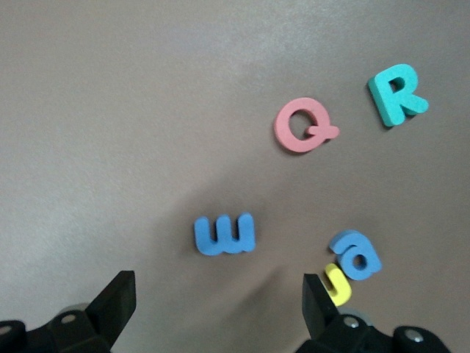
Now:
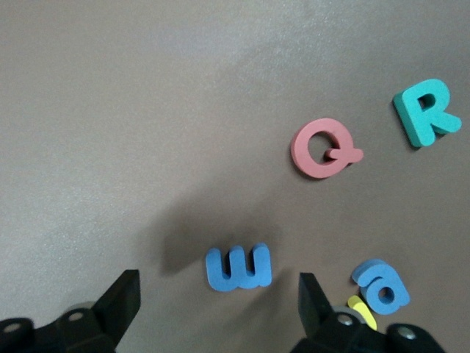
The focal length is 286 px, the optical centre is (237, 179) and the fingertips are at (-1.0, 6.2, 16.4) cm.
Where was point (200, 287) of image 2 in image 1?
[189, 253]
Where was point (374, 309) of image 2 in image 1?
[349, 275]
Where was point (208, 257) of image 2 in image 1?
[196, 223]
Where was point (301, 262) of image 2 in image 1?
[283, 231]
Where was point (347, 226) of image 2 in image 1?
[325, 199]
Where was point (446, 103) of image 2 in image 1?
[415, 86]
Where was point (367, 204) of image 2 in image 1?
[343, 178]
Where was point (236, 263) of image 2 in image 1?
[222, 230]
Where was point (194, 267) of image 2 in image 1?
[184, 235]
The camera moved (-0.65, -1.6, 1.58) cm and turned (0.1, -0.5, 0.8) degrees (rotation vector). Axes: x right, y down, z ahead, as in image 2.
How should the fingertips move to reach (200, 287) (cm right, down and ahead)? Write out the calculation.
Match in image 1: (189, 253)
Lens distortion: small
With the camera's turn undone = (189, 253) rotated by (-0.1, 0.5, -0.8) degrees = (193, 254)
Parallax in y = 254 - 287 = -33 px
Pixels from centre = 254 - 179 = 75 px
Depth = (focal length * move down - pixels from centre * move ahead) / parallax = (286 * (-1.6) - 75 * 1.58) / (-33) = (-457.6 - 118.5) / (-33) = -576.1 / (-33) = 17.5 cm
Right of the camera = (x - centre x) * depth / focal length = (200 - 237) * 17.5 / 286 = -2.3 cm
Down from the camera = (y - centre y) * depth / focal length = (287 - 179) * 17.5 / 286 = 6.6 cm
Offset = (right, down, depth) - fingertips = (-2.3, 6.6, 17.5) - (-1.0, 6.2, 16.4) = (-1.3, 0.4, 1.1) cm
Is that point where the fingertips would close? maybe
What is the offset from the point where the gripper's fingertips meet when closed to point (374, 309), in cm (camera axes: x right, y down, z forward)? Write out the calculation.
Match in image 1: (349, 275)
Lens distortion: small
With the camera's turn undone = (349, 275) rotated by (-0.1, 0.5, -0.8) degrees = (353, 274)
Parallax in y = 274 - 309 = -35 px
Pixels from centre = 274 - 179 = 95 px
Depth = (focal length * move down - pixels from centre * move ahead) / parallax = (286 * (-1.6) - 95 * 1.58) / (-35) = (-457.6 - 150.1) / (-35) = -607.7 / (-35) = 17.4 cm
Right of the camera: about 8.5 cm
Down from the camera: about 8.0 cm
Offset = (right, down, depth) - fingertips = (8.5, 8.0, 17.4) - (-1.0, 6.2, 16.4) = (9.5, 1.8, 1.0) cm
Is that point where the fingertips would close? no
